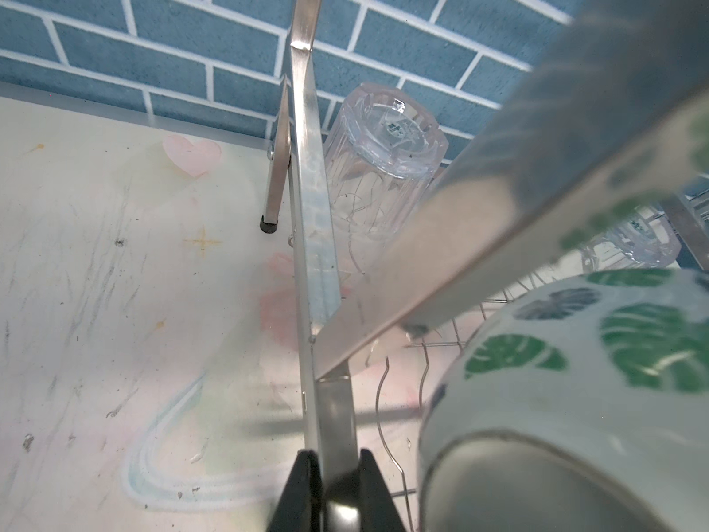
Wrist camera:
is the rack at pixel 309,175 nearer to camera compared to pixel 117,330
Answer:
yes
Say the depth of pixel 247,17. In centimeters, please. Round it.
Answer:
26 centimeters
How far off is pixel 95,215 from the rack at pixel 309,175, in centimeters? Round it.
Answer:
23 centimeters
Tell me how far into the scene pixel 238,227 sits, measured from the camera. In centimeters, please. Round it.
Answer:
27 centimeters
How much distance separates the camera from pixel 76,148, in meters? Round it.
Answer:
0.25 meters
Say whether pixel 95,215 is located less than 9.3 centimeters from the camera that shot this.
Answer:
no
